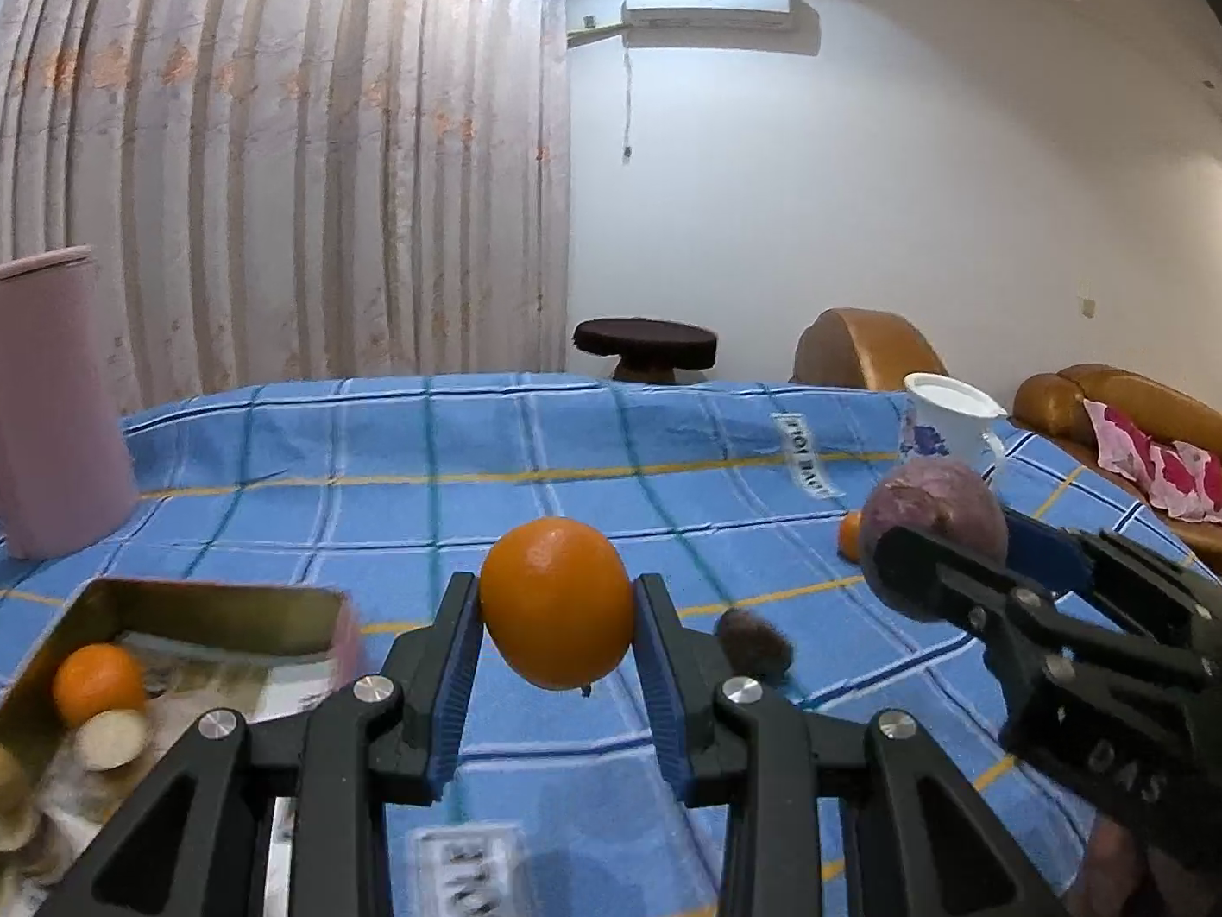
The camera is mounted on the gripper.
### Should the blue checked cloth at (375, 490) be moved right or left so that it lands in the horizontal middle of the photo? Format: JSON
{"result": "right"}

### Does the orange fruit at (553, 583) measure less than 20 mm in width? Format: JSON
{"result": false}

### When the orange fruit at (553, 583) is moved over to the blue checked cloth at (375, 490), does it end up farther from the camera or closer to it? Format: JSON
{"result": "farther"}

